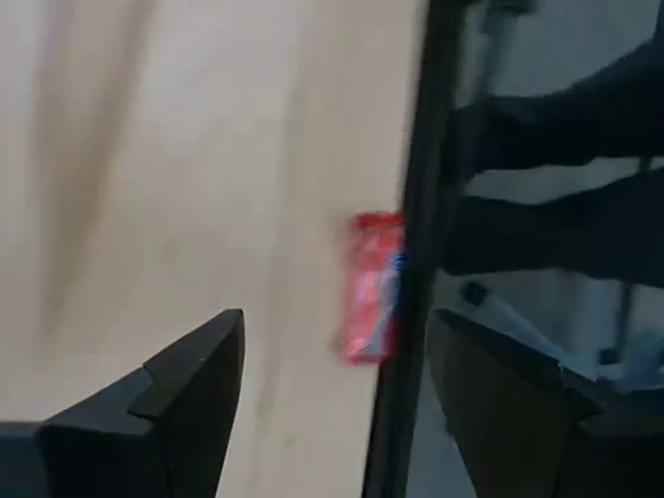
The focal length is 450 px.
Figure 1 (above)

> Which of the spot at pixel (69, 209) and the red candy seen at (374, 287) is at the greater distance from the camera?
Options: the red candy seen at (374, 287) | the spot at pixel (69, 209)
the red candy seen at (374, 287)
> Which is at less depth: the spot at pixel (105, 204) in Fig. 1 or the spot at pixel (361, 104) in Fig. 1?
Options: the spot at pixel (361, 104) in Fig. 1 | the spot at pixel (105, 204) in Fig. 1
the spot at pixel (105, 204) in Fig. 1
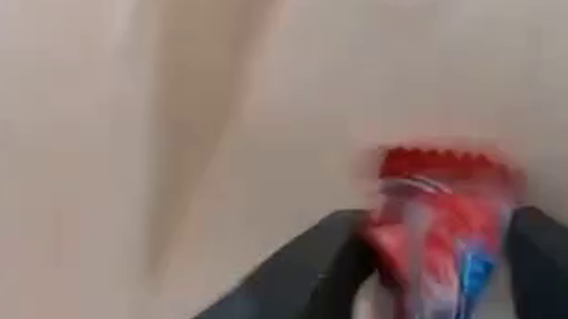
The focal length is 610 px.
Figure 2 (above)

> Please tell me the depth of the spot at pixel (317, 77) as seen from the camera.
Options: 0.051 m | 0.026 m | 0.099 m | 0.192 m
0.099 m
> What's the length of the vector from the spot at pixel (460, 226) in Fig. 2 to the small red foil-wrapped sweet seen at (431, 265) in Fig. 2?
0.007 m
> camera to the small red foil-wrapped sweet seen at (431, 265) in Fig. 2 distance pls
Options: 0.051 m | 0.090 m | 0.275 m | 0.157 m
0.090 m
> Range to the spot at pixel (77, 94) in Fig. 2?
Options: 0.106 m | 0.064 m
0.106 m
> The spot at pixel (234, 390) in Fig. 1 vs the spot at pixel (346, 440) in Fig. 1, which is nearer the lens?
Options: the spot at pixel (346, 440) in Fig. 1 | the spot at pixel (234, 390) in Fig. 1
the spot at pixel (234, 390) in Fig. 1
